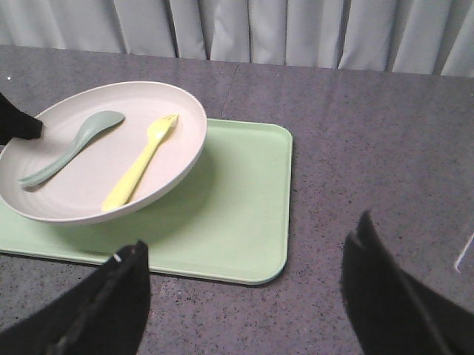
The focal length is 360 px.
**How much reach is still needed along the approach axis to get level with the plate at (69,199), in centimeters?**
About 27.3 centimeters.

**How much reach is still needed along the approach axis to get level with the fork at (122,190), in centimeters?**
About 27.7 centimeters.

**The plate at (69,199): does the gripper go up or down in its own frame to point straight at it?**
Shift down.

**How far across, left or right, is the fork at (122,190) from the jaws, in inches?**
Just about 5.1 inches left.

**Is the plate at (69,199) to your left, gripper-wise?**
Yes

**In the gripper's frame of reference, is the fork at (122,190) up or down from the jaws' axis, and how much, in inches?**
You'd move 3.8 inches down.

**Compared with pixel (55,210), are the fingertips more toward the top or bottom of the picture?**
The fingertips are closer to the bottom edge than pixel (55,210).

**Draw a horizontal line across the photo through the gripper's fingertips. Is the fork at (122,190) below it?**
No.

